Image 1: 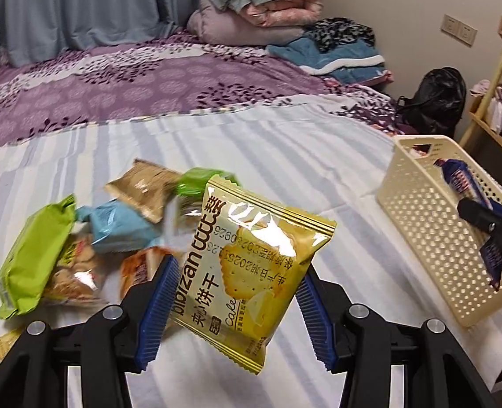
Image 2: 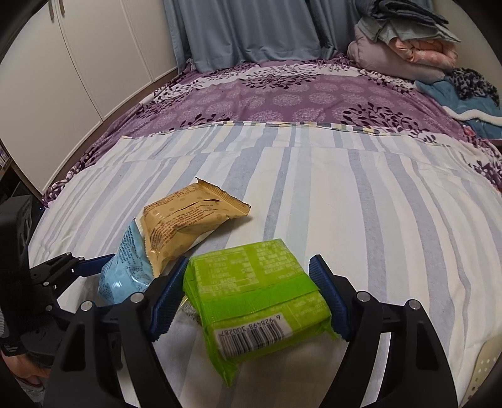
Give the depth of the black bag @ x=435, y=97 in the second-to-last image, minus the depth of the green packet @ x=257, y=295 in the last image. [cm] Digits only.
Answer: 71.3
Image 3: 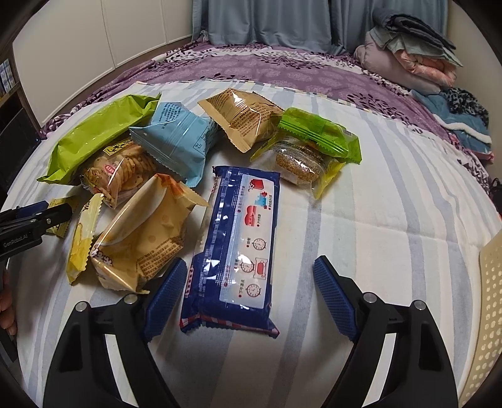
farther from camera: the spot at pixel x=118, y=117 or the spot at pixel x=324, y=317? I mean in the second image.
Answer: spot at pixel x=118, y=117
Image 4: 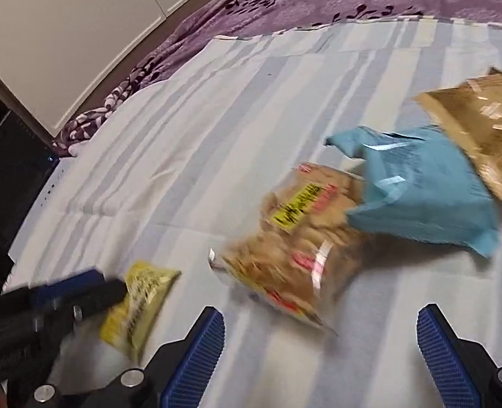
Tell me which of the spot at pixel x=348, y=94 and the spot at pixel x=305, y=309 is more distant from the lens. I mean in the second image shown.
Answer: spot at pixel x=348, y=94
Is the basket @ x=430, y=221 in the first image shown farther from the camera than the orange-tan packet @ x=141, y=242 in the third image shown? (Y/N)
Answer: Y
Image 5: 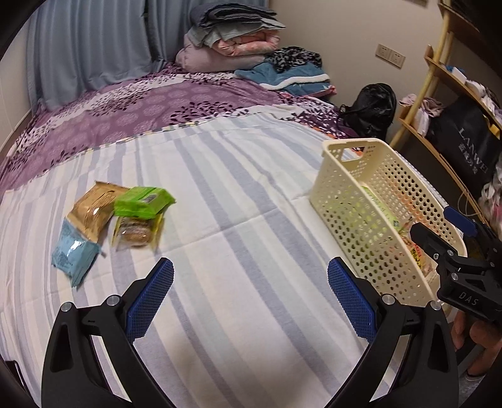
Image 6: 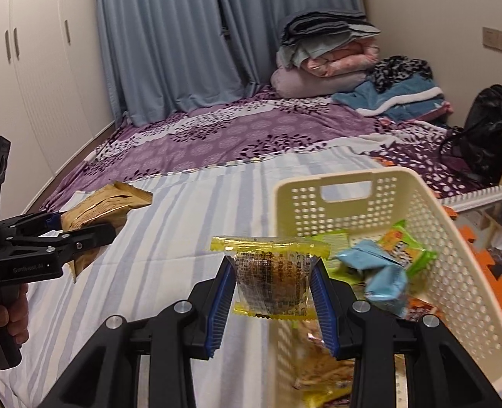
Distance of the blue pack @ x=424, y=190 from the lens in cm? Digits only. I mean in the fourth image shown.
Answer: 12.5
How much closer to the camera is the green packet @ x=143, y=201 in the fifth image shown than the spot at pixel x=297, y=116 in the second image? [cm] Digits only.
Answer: 25.2
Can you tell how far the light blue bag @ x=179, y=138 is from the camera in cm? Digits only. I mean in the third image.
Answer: 13.2
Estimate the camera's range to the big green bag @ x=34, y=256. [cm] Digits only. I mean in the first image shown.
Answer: 18.6
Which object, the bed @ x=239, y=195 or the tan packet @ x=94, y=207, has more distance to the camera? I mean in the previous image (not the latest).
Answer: bed
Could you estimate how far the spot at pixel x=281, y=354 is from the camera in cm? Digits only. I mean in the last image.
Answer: 14.8
